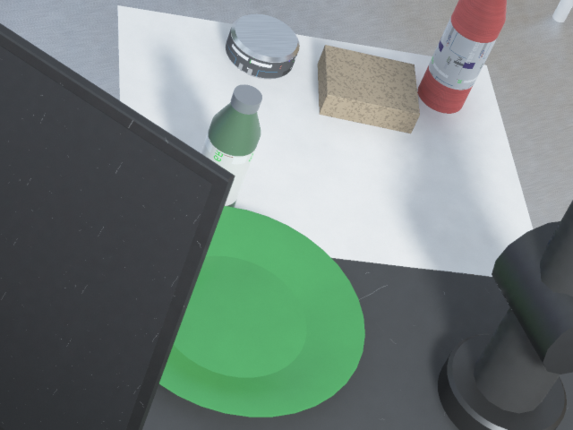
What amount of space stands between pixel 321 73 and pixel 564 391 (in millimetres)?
497

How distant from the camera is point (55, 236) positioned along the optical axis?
95.6 centimetres

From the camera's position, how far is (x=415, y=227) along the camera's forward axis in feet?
5.25

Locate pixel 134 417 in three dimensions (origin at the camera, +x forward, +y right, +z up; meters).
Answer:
(1.019, -0.108, -0.144)

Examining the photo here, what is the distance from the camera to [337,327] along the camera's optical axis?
144.8 centimetres

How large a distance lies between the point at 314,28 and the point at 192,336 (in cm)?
149.7

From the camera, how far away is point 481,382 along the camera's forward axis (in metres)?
1.41

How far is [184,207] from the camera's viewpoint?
0.88 metres

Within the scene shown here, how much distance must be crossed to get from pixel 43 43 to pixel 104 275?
167.0 centimetres

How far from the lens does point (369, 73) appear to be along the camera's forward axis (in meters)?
1.71

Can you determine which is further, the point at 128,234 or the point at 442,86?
the point at 442,86

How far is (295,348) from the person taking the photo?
1.43m

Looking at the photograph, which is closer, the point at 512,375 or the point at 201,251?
the point at 201,251

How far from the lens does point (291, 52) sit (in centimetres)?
169.4

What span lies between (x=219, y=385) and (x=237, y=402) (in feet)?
0.09

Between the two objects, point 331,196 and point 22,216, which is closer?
point 22,216

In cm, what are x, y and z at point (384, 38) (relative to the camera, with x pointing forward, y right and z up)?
(284.9, 19.5, 35.0)
